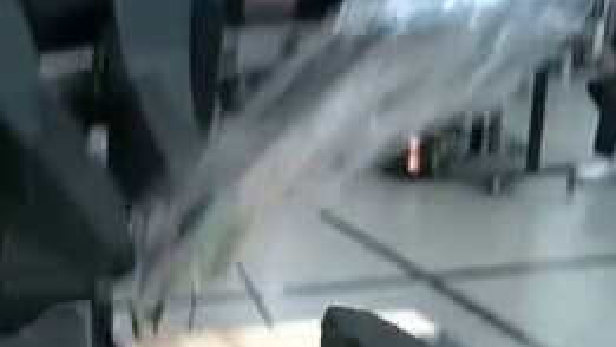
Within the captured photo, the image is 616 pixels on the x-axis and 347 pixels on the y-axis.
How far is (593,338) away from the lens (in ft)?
10.438

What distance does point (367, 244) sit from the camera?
4.067 meters

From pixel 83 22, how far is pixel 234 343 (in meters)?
0.605

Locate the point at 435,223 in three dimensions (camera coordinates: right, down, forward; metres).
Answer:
(0.671, 0.280, 4.510)

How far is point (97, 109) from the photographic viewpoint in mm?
193

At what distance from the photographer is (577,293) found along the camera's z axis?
11.948ft

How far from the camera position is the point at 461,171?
5326 mm

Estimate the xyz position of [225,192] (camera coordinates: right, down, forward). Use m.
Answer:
(-0.013, 0.003, 0.121)

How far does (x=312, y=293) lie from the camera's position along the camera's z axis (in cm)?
334.3

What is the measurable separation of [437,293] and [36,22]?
3386 mm

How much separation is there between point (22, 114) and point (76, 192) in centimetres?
2.3

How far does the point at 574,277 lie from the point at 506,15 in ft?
12.922

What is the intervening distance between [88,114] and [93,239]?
0.071 m

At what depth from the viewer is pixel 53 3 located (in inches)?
7.50

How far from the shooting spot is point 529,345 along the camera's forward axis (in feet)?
10.097

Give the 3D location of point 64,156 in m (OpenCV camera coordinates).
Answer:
(-0.049, -0.003, 0.149)

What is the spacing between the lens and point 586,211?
4847 mm
